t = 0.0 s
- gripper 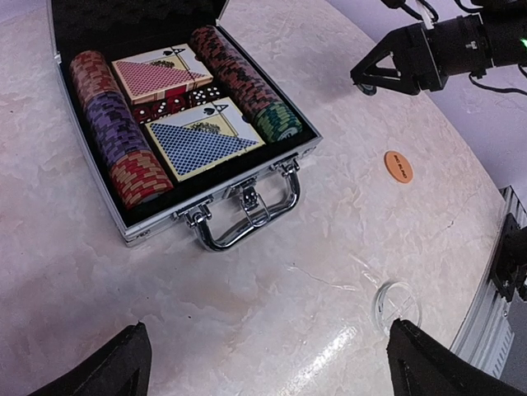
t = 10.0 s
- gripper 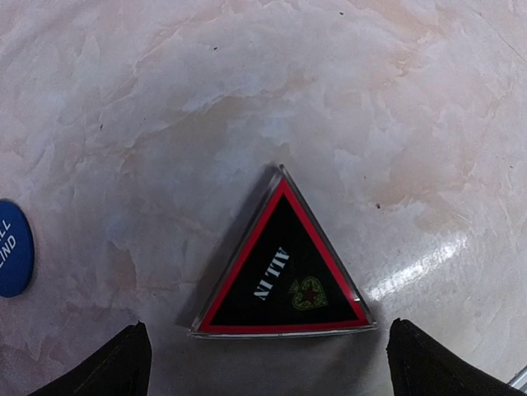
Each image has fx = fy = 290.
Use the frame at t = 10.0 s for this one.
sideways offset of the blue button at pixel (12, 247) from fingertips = Left 4.8 inches
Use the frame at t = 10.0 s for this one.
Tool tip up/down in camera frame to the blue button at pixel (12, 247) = Up
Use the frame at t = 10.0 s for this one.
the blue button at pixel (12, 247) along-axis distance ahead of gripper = 0.7 inches
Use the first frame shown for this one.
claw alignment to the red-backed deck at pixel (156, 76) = Left 4.2 inches; up 3.2 inches
